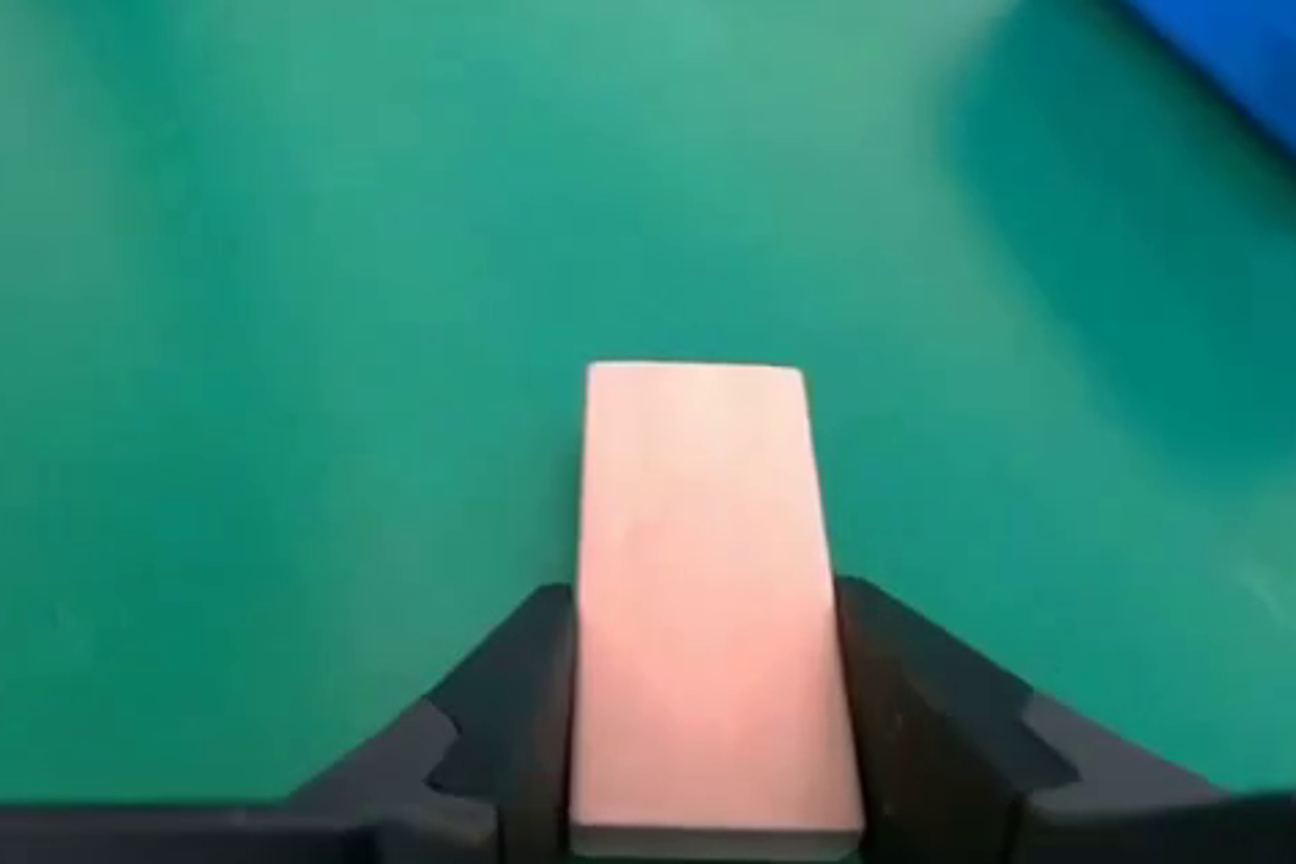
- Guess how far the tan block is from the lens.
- 9.7 centimeters
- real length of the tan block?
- 5.8 centimeters
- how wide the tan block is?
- 2.8 centimeters
